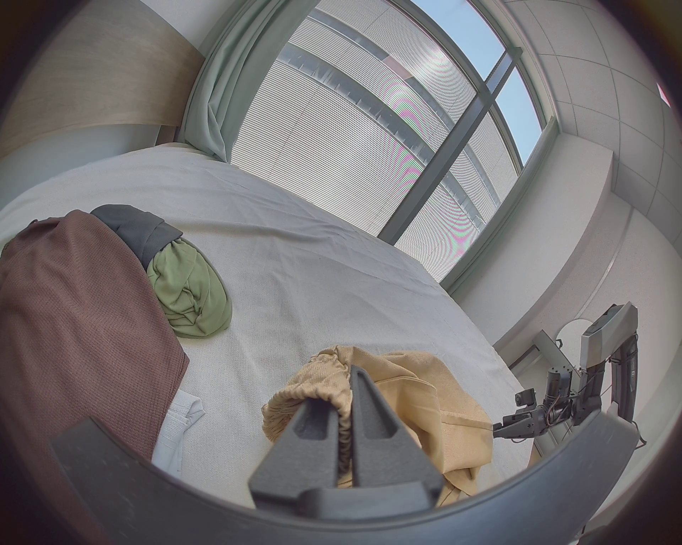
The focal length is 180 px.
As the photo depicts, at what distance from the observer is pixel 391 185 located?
50.79 inches

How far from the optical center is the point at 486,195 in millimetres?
1464

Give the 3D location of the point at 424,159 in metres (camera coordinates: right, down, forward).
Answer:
(0.658, -0.890, 1.226)

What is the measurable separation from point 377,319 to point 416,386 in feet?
0.963

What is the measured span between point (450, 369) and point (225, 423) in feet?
1.630

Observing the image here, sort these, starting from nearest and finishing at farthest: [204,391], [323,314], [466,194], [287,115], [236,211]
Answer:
[204,391] → [323,314] → [236,211] → [287,115] → [466,194]

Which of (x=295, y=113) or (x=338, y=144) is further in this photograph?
(x=338, y=144)

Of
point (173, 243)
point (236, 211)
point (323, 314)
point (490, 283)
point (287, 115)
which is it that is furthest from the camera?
point (490, 283)

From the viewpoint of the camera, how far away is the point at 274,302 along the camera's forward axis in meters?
0.285

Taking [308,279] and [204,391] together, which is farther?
[308,279]

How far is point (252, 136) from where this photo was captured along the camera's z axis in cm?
81.3

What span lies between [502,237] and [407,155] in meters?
1.400

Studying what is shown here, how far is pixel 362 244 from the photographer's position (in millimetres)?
913

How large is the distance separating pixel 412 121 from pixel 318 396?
5.127 feet

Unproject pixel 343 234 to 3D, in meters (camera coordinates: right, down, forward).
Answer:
(0.015, -0.187, 0.877)

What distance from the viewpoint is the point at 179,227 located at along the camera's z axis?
26.3 centimetres

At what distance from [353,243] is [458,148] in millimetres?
1218

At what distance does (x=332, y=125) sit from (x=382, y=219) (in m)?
0.798

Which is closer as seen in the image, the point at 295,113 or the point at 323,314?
the point at 323,314

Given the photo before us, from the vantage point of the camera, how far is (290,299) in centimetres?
31.3

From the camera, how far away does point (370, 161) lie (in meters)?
1.132

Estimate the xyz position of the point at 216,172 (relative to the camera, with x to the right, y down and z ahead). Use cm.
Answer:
(-50.5, -40.8, 60.2)

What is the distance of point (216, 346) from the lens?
17.9 centimetres
